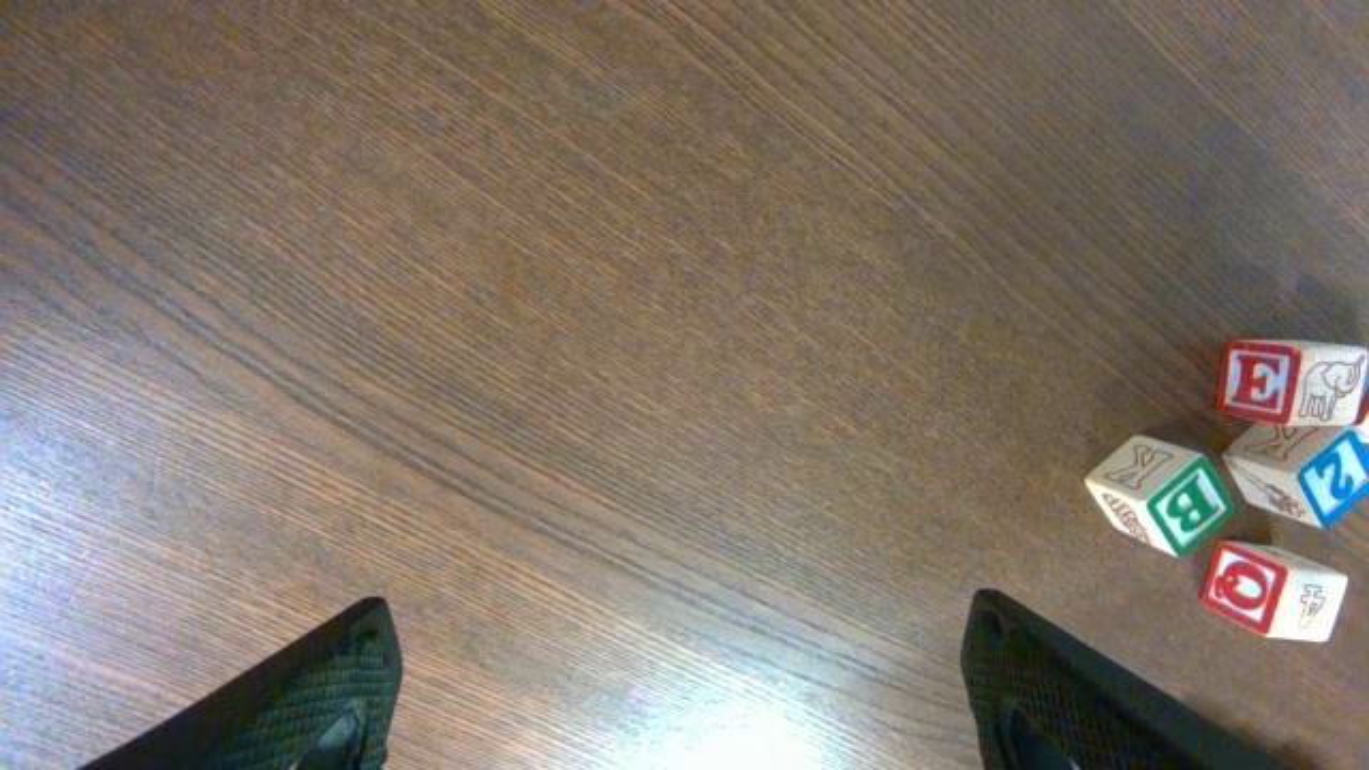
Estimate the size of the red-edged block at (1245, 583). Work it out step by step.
True size ≈ 3.0 cm
Endpoints: (1230, 620), (1258, 555)
Apparent size = sqrt((1258 - 1230)^2 + (620 - 555)^2) = 71 px
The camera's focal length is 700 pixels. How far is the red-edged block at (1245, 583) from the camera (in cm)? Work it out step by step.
Depth = focal length * true size / apparent size = 700 * 3.0 / 71 = 29.6 cm
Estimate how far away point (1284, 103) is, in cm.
26.8
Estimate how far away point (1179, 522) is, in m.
0.256
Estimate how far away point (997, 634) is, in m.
0.086
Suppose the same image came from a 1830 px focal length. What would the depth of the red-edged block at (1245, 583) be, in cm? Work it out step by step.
Depth = focal length * true size / apparent size = 1830 * 3.0 / 71 = 77.3 cm
